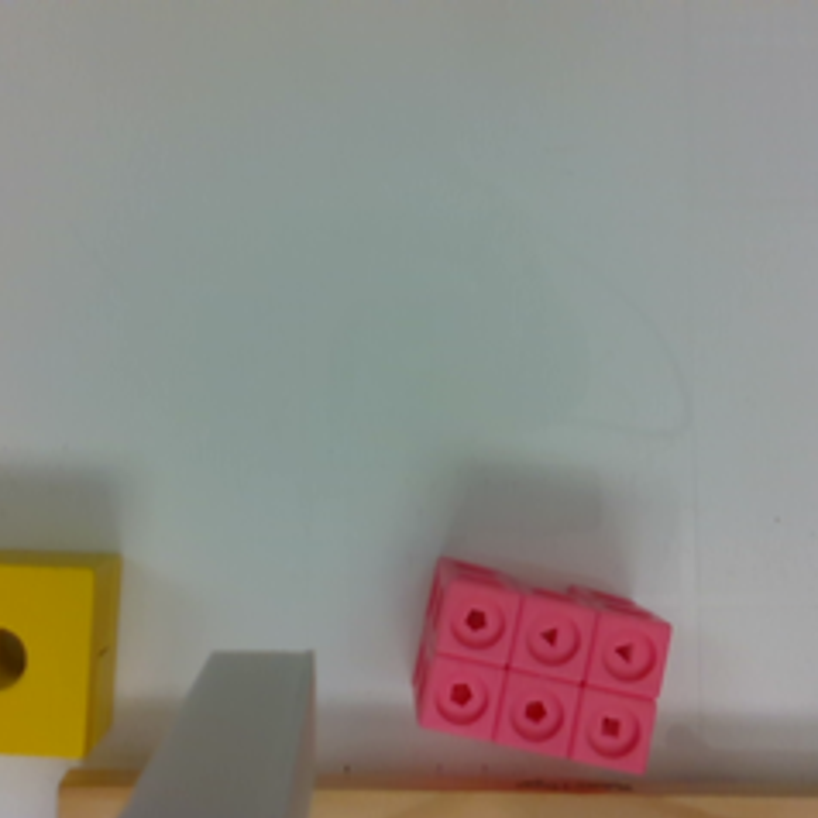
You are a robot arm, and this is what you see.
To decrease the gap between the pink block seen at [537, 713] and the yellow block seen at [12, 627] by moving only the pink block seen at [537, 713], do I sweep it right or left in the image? left
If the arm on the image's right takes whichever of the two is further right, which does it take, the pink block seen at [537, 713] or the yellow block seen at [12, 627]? the pink block
